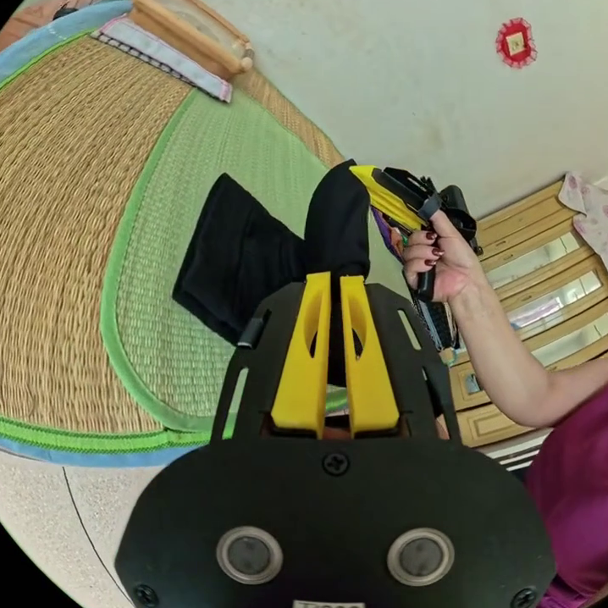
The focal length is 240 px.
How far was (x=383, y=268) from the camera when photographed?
3.232 ft

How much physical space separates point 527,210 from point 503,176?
565mm

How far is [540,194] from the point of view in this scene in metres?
1.395

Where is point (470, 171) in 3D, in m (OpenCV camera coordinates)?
(1.215, -0.979, 1.300)

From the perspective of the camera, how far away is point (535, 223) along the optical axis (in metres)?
1.452

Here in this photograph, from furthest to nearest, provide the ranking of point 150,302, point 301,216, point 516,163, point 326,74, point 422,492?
point 516,163, point 326,74, point 301,216, point 150,302, point 422,492

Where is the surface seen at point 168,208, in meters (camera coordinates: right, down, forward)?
(-0.185, -0.122, 0.278)

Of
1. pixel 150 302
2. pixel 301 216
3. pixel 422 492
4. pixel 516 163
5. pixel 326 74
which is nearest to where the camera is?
pixel 422 492

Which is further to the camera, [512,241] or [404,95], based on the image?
[512,241]

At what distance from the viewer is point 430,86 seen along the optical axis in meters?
0.746

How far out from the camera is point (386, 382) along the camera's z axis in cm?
7.1

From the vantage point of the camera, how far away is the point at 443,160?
1.222m

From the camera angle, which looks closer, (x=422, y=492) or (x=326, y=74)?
(x=422, y=492)

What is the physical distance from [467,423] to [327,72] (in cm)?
288.1

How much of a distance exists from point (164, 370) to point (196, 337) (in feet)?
0.177

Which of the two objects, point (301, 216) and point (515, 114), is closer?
point (301, 216)

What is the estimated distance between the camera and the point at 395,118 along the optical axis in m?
0.951

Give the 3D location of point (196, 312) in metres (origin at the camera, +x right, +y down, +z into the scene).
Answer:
(-0.122, 0.010, 0.255)

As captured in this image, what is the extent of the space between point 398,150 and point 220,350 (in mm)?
1470

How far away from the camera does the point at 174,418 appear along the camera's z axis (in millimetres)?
192

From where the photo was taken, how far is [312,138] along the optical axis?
865 millimetres

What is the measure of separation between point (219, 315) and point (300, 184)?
20.46 inches

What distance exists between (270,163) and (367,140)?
0.896 meters
